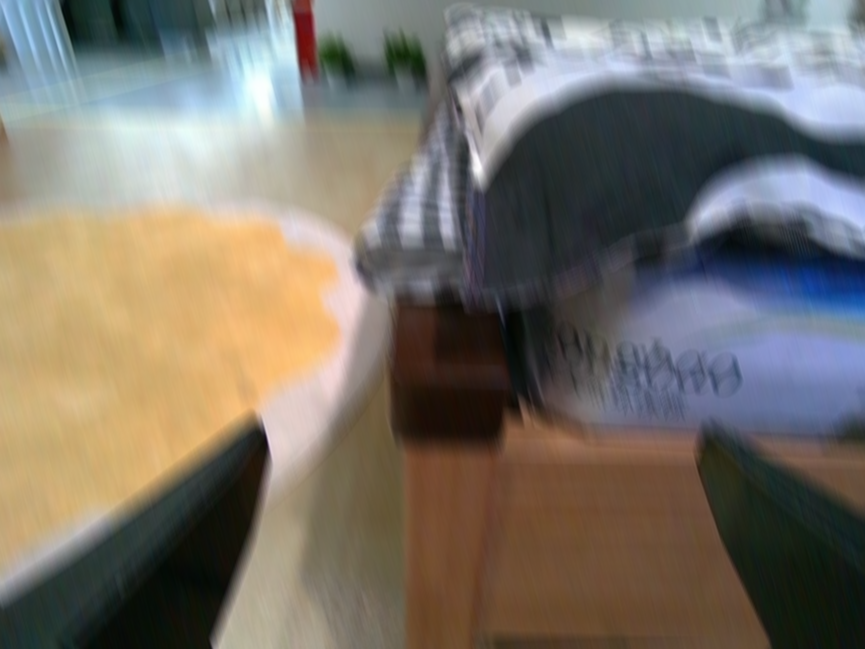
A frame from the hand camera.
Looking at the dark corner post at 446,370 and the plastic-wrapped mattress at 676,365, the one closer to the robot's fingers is the dark corner post.
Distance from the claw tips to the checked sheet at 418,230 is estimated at 18.9cm.
